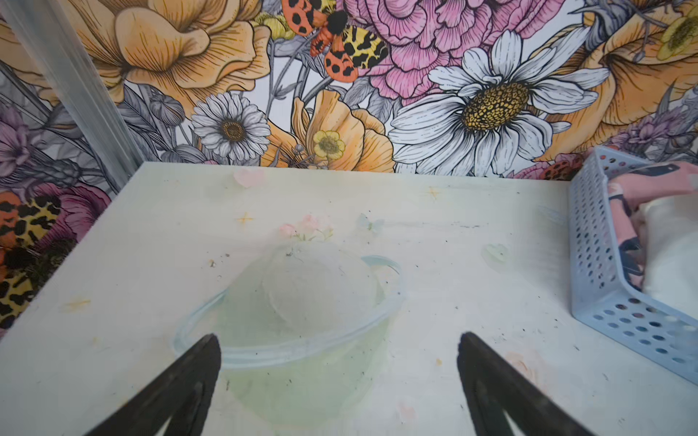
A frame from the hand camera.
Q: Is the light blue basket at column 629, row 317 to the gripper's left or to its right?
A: right
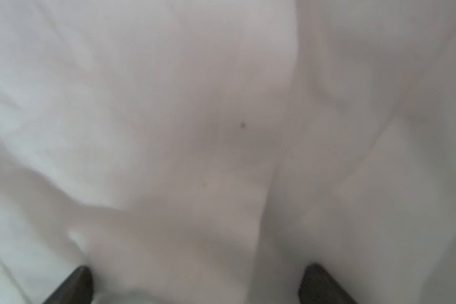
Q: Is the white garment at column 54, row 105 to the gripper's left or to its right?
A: left
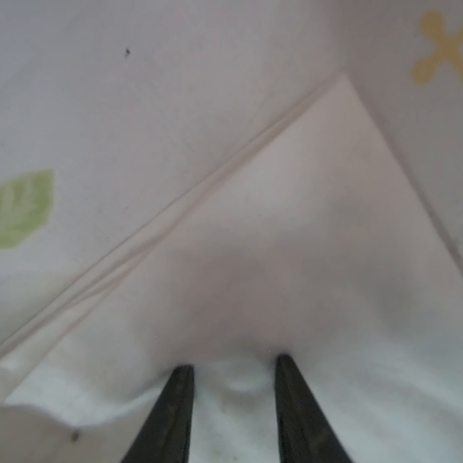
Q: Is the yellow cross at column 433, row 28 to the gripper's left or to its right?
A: right
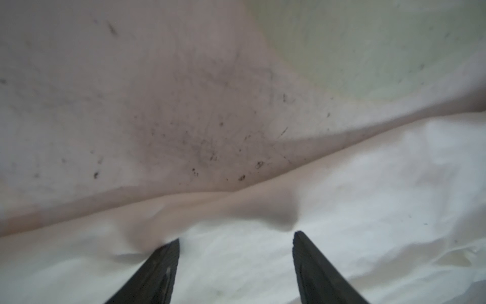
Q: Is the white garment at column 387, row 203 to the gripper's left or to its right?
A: right
